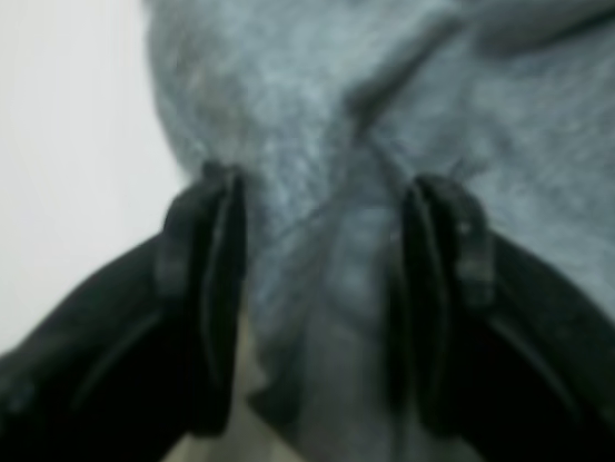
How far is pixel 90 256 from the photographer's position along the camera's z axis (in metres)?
0.177

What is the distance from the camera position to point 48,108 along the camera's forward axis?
0.599ft

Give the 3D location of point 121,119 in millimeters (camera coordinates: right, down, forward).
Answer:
(-53, -32, 179)

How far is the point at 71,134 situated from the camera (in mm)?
181

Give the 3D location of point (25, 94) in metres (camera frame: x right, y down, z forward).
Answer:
(-0.083, -0.040, 0.184)

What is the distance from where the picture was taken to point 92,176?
17.9 centimetres

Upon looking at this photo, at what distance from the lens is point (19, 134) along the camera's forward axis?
0.183 metres

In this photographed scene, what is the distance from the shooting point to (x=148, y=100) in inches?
7.01

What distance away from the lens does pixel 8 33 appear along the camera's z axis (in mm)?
186

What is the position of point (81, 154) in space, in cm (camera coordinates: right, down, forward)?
(-6.5, -2.2, 18.0)

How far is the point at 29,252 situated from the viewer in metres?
0.180

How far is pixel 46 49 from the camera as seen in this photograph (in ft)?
0.604
